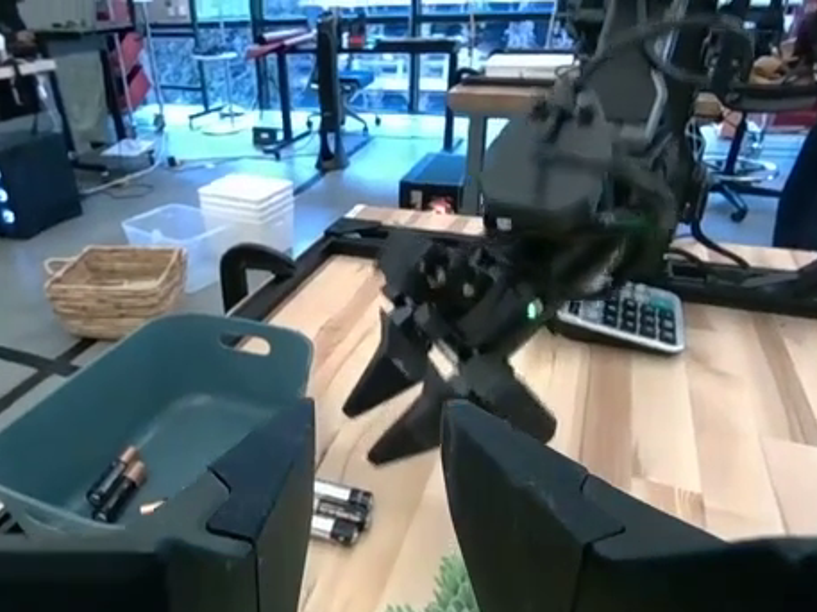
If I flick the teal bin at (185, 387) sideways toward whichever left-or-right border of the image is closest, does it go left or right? left
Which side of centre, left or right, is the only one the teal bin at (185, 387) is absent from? right
